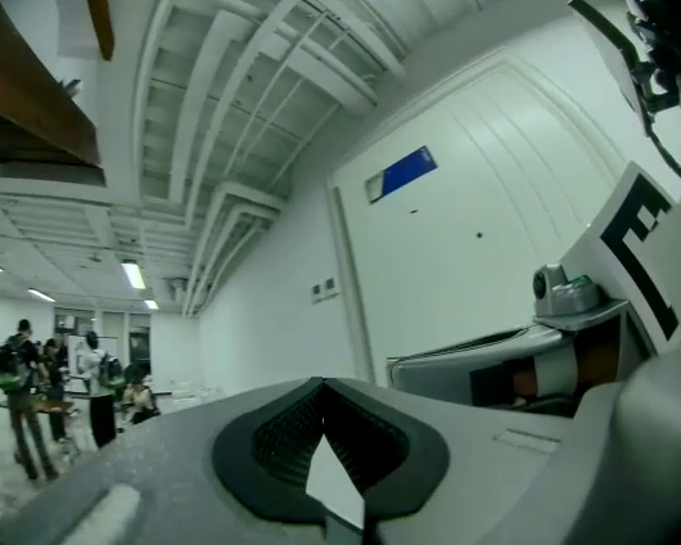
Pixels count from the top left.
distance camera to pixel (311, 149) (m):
1.2
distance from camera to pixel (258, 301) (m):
1.5
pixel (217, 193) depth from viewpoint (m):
1.1
